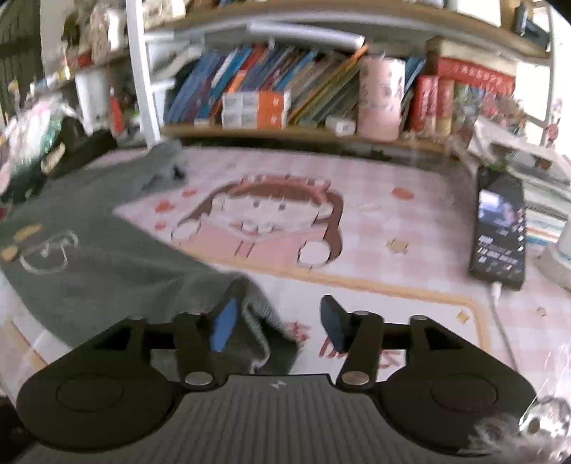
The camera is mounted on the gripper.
The surface at (264, 183) lies at roughly 42.5 centimetres from the camera.
The direct distance between the surface at (264, 183) and the surface at (160, 170) works out to 18.9 centimetres.
From the camera's viewpoint, the closer of the surface at (338, 369) and the surface at (396, 290) is the surface at (338, 369).
From the lens, the surface at (202, 170) is about 48.8 centimetres away.
From the viewpoint of this photo, the surface at (326, 64) is 49.6 centimetres away.
In the comparison between the surface at (160, 170) and the surface at (297, 120), the closer to the camera is the surface at (160, 170).
The Euclidean distance from the surface at (202, 170) to the surface at (338, 369) measures 42.5 centimetres.
